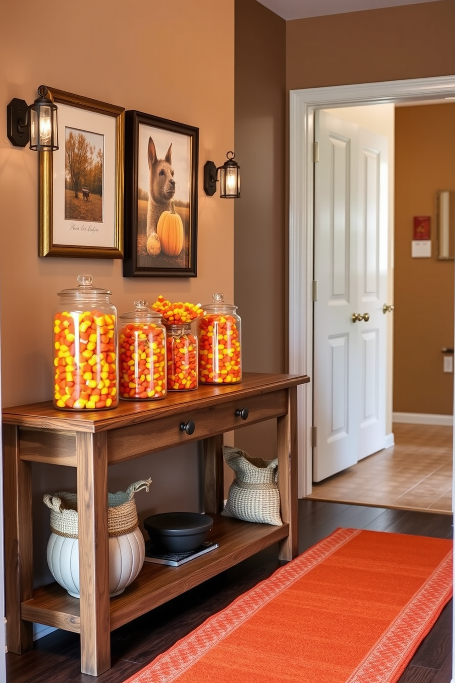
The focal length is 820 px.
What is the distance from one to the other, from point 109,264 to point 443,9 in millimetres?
2393

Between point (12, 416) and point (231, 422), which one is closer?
point (12, 416)

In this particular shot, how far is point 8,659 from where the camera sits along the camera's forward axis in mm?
2461

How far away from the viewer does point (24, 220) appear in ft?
8.37

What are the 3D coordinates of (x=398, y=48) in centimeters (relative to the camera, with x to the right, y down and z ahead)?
(89, -152, 429)

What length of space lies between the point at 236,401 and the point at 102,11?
146cm

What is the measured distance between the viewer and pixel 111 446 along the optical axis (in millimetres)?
2375

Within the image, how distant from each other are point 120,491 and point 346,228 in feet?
8.79

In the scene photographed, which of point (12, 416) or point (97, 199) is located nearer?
point (12, 416)

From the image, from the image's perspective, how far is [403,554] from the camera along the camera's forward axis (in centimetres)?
348

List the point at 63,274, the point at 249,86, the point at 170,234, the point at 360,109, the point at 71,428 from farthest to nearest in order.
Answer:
the point at 360,109 → the point at 249,86 → the point at 170,234 → the point at 63,274 → the point at 71,428

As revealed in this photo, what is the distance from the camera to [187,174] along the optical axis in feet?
11.1

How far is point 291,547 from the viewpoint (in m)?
3.43

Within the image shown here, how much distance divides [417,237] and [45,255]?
16.4ft

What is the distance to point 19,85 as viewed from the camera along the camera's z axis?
2512mm

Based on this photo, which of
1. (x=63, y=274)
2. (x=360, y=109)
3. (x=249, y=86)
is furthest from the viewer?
(x=360, y=109)

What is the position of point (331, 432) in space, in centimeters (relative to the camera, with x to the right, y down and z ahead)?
(62, 54, 493)

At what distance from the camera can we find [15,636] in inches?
98.3

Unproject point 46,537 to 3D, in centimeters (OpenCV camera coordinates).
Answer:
(-59, 63, 268)

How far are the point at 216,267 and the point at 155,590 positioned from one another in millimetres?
1560

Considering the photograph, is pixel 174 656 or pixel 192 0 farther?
pixel 192 0

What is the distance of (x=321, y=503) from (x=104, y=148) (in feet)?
7.77

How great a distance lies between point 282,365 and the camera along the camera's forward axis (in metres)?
4.57
